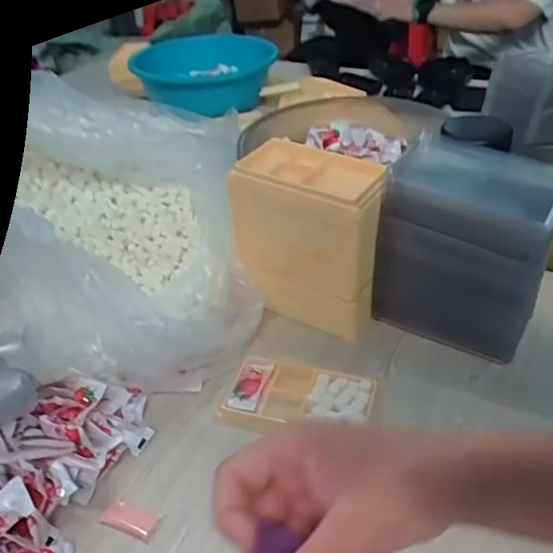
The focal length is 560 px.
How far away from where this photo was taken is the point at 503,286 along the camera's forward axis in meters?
0.48

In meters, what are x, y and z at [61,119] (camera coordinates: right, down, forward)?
(-0.247, -0.180, 0.645)

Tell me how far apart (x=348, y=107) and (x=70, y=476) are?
0.71m

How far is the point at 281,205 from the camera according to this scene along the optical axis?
1.709 ft

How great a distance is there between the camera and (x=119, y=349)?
0.48 m

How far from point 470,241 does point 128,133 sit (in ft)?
1.28

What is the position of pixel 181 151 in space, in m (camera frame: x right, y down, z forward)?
(-0.108, -0.143, 0.641)

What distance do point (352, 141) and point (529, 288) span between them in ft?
1.39

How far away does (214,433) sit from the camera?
0.49 m

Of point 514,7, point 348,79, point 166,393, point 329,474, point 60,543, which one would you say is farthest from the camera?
point 514,7

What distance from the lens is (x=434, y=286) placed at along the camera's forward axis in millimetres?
521

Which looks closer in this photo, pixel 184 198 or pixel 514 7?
pixel 184 198

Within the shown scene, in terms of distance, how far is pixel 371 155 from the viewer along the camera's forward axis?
0.81m

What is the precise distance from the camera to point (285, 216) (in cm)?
52.6

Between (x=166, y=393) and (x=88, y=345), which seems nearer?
(x=88, y=345)

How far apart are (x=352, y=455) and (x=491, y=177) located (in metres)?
0.37

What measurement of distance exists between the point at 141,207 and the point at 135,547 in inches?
16.54

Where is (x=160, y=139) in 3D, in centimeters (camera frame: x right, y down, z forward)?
(-13.2, -15.5, 63.5)

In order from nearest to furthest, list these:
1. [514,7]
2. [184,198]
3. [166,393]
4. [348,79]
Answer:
[166,393] < [184,198] < [348,79] < [514,7]

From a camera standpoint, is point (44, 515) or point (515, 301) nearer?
point (44, 515)

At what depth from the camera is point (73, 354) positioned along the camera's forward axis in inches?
18.77

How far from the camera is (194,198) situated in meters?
0.69

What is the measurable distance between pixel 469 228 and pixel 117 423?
344mm
